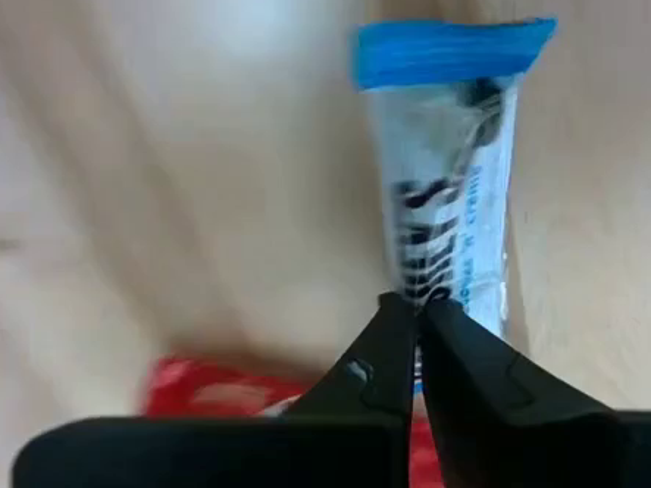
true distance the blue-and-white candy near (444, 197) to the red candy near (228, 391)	8 centimeters
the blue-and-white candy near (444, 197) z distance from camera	10 centimeters
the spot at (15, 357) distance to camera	14 centimeters
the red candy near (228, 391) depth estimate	13 centimeters
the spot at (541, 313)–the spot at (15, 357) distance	15 centimeters
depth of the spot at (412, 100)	9 centimeters
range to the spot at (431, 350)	9 centimeters
